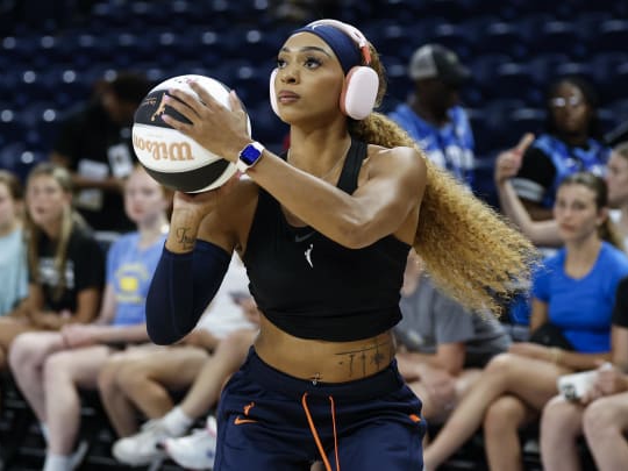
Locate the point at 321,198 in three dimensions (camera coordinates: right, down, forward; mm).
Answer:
(16, -77, 4809)

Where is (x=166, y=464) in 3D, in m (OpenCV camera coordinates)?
(-0.68, 1.06, 10.69)

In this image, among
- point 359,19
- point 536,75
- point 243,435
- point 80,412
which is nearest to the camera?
point 243,435

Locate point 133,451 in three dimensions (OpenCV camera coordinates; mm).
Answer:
(-770, 922, 9835)

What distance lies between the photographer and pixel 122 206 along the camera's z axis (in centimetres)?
1378

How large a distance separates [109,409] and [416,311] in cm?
152

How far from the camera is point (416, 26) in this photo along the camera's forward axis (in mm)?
18527

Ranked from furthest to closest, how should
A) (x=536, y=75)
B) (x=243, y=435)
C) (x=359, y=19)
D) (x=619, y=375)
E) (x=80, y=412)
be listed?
(x=359, y=19), (x=536, y=75), (x=80, y=412), (x=619, y=375), (x=243, y=435)

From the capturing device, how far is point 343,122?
5.55m

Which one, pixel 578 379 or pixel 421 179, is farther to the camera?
pixel 578 379

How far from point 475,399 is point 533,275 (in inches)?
108

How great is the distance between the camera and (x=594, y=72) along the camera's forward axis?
15.9 m

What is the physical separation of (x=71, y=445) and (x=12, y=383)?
985mm

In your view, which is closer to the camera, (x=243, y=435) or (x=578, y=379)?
(x=243, y=435)

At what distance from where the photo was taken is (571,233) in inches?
371

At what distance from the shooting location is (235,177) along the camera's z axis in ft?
17.6

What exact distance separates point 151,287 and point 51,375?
17.2 ft

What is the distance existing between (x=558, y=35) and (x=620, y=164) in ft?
21.0

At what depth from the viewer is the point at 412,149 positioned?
546cm

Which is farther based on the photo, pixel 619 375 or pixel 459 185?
pixel 619 375

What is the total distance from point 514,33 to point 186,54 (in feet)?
13.4

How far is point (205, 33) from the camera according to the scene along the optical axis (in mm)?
21146

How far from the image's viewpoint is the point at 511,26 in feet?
57.9
